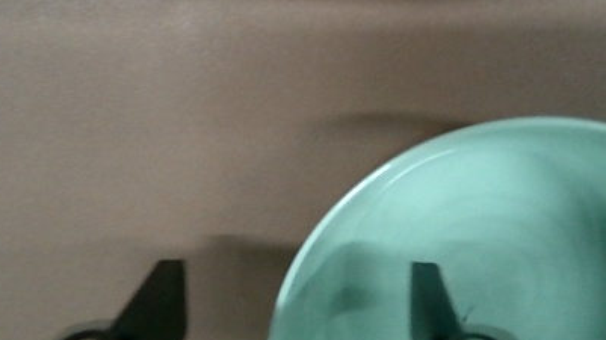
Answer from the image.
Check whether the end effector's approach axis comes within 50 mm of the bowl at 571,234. No
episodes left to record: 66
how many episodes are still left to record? there are 66 episodes left to record.
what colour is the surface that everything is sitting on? the surface is a brownish tan colour.
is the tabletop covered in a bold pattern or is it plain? it looks plain, with no bold pattern on it.
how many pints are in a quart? two pints
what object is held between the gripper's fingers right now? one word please nothing
